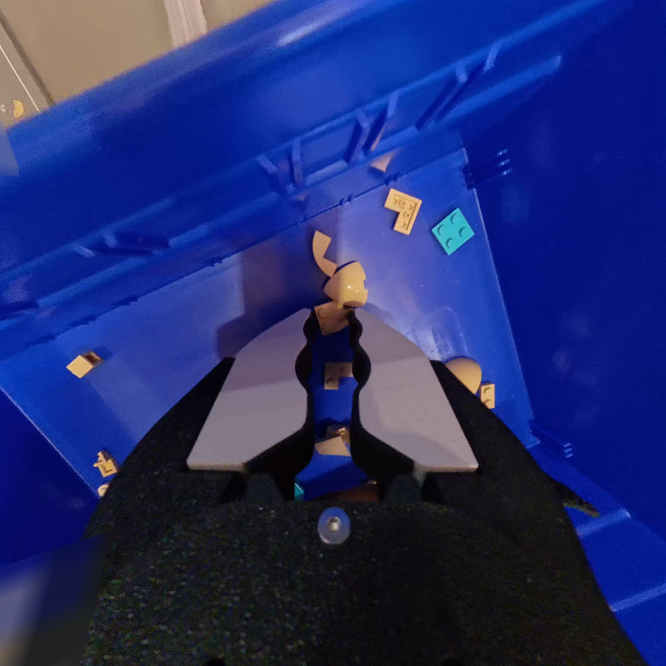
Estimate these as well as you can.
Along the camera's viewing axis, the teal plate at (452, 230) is 13.9 centimetres out.
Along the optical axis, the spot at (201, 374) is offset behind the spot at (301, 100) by 10.4 centimetres.
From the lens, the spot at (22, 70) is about 11.1 centimetres away.
